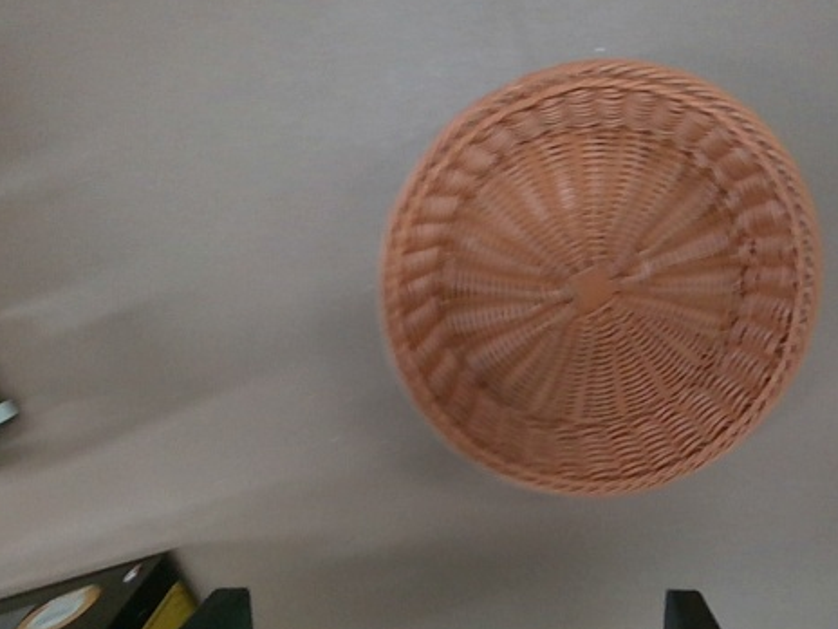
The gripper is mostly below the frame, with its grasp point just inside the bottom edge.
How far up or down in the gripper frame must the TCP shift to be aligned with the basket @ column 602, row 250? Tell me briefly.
It's 85 millimeters up.
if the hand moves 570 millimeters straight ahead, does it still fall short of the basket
no
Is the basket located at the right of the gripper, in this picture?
yes
